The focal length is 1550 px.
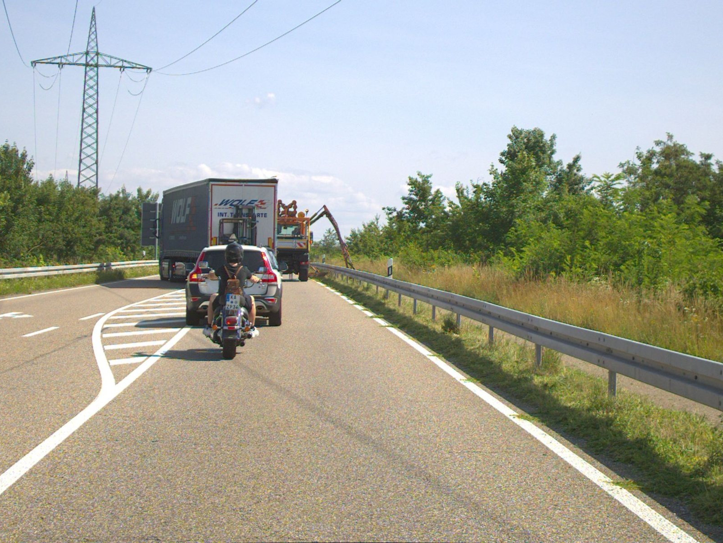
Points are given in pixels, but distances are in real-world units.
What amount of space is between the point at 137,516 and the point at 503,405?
276 inches

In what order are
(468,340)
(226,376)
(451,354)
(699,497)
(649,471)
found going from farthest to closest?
(468,340)
(451,354)
(226,376)
(649,471)
(699,497)

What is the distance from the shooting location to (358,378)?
18.0 meters

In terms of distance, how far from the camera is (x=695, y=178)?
57649mm

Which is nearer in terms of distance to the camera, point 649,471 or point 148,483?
point 148,483

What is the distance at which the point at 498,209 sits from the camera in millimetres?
73948

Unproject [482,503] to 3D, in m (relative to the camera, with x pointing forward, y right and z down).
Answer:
(9.20, 0.72, 1.37)

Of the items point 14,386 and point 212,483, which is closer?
point 212,483

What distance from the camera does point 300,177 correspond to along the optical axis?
56.8 m

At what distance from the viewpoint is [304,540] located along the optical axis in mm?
7941

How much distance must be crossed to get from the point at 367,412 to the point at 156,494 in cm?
511

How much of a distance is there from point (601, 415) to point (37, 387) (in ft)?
20.4

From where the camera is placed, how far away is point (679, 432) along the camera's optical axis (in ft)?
41.8

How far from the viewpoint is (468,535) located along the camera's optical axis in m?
8.18

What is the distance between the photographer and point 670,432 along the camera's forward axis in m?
12.3

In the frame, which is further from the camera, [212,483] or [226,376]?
[226,376]

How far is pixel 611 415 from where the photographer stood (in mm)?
13505

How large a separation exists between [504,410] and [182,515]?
639 cm

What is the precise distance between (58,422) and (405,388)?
15.8 feet

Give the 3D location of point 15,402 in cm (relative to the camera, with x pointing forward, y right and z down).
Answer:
(1461, -327, 124)

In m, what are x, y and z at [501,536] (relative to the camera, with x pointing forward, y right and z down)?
(8.17, 0.74, 1.38)

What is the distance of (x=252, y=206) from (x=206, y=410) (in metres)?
42.6

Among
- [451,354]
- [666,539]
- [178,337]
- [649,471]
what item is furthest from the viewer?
[178,337]
